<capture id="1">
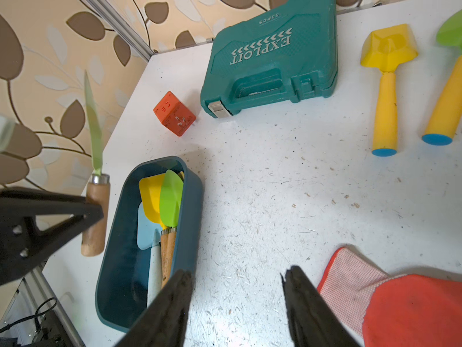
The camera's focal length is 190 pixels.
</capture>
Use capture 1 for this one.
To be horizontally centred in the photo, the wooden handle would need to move left.
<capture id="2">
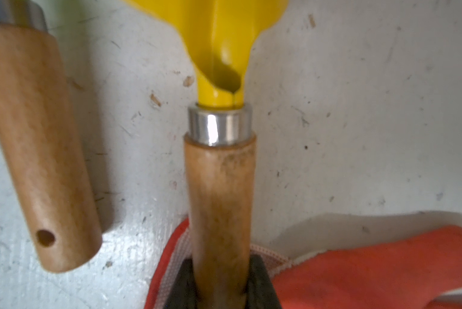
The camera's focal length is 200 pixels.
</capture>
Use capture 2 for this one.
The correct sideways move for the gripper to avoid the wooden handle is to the right.
